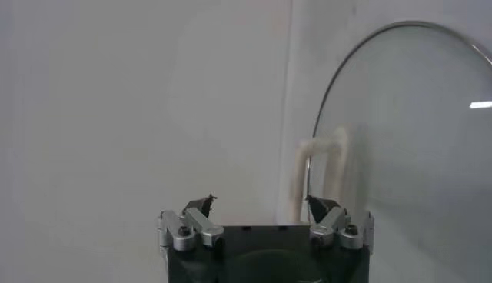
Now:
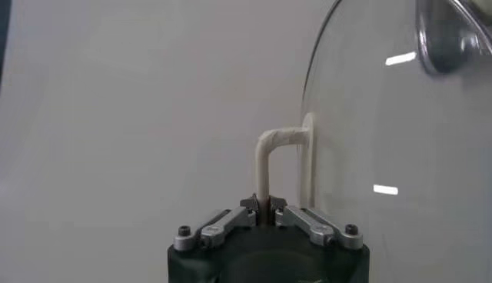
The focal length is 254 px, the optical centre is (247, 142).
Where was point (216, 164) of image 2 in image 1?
[13, 81]
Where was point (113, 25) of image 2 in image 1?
out of view
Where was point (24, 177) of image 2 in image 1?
out of view
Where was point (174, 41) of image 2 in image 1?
out of view
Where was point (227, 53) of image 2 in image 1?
out of view
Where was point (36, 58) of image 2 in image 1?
out of view
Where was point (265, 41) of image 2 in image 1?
out of view
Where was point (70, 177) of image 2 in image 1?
out of view
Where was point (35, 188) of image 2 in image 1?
out of view
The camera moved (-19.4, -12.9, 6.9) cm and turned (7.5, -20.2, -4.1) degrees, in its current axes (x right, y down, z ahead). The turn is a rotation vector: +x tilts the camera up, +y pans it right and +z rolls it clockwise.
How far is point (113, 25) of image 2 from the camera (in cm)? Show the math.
Same point in image 1: out of view, so can't triangulate
Estimated depth ≈ 66.1 cm
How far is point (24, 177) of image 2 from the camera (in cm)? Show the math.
Same point in image 1: out of view, so can't triangulate
Estimated depth ≈ 69.3 cm
